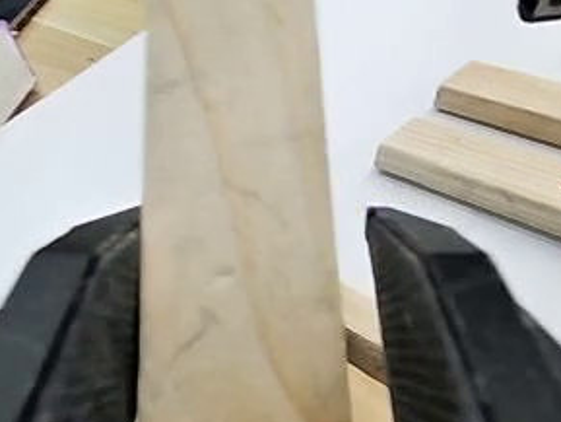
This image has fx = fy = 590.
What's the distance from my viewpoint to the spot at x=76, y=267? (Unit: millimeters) 73 mm.
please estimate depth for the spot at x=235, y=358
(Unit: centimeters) 8.4 cm.
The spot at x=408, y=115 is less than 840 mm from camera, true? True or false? True.
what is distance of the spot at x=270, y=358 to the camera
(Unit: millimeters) 84 mm.
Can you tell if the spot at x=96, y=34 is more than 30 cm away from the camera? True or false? True.
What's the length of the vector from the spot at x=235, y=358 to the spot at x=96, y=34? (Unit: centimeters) 51.9 cm.
